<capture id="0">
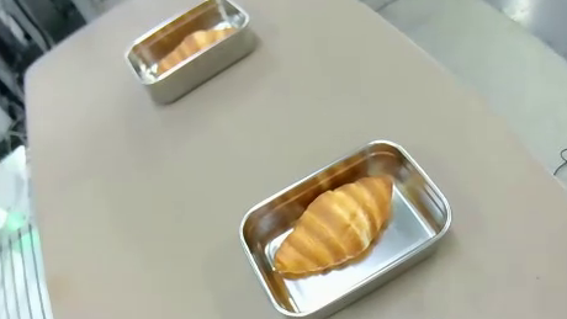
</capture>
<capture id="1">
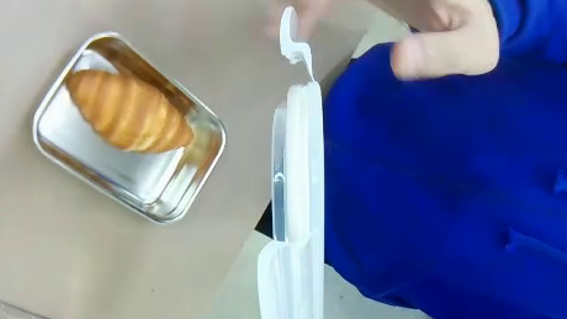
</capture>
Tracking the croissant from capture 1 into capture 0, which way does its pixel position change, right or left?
Right
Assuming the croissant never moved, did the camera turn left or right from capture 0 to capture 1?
Right
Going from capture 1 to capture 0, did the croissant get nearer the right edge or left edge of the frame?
Right edge
